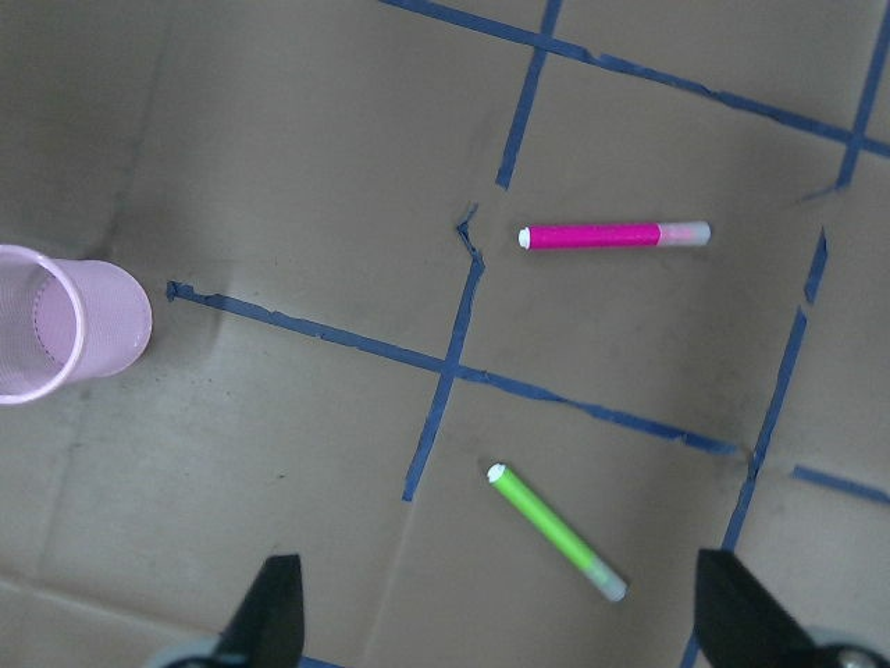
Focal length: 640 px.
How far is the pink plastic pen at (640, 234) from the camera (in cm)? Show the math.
Actual span ≈ 13.7 cm
Edges: (519, 238), (709, 233)
Span in pixels = √((709 − 519)² + (238 − 233)²) = 190 px
Distance from the camera = focal length × actual span ÷ span in pixels = 640 × 13.7 ÷ 190 = 46.1 cm
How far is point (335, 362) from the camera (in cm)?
46.3
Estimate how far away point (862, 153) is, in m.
0.465
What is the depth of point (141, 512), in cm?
46.4
